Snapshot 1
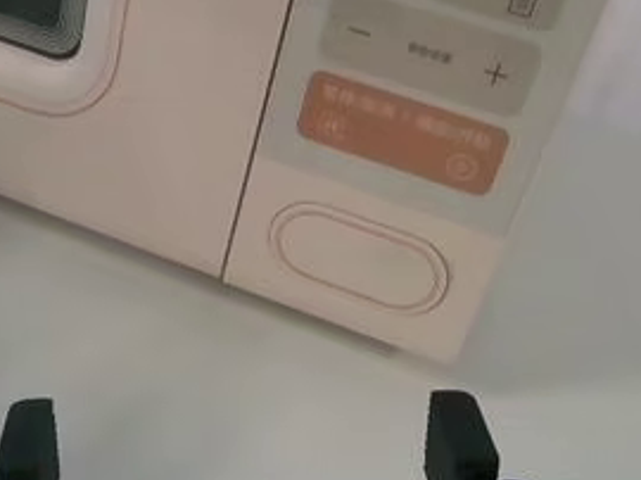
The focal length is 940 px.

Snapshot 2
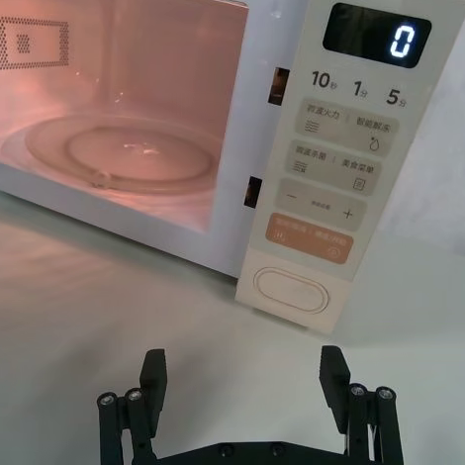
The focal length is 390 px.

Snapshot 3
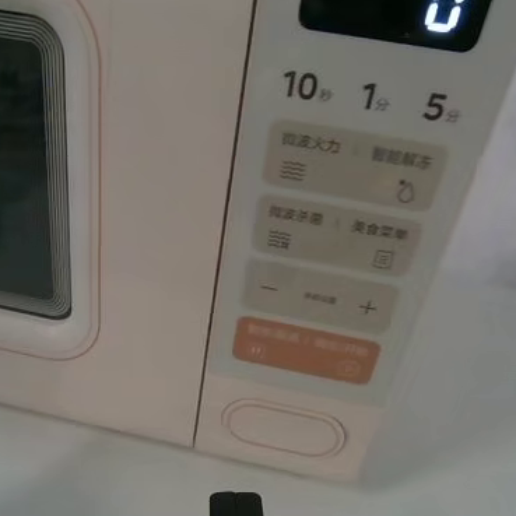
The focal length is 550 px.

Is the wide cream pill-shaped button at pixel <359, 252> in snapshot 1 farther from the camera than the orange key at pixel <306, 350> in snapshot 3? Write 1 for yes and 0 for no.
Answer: 1
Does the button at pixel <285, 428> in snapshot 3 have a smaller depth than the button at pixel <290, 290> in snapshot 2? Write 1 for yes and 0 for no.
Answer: 1
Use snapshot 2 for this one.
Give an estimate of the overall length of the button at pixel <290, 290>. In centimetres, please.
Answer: 5.8 cm
